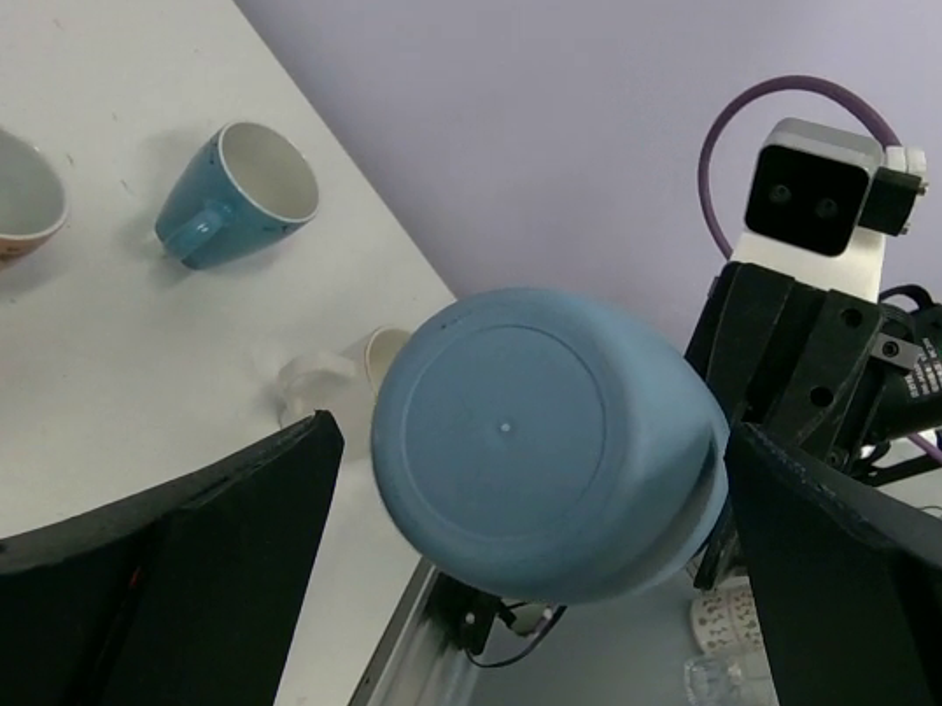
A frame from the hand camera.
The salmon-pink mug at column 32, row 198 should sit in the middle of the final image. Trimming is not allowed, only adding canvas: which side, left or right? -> left
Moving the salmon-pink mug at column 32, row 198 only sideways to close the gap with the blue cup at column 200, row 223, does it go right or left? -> right
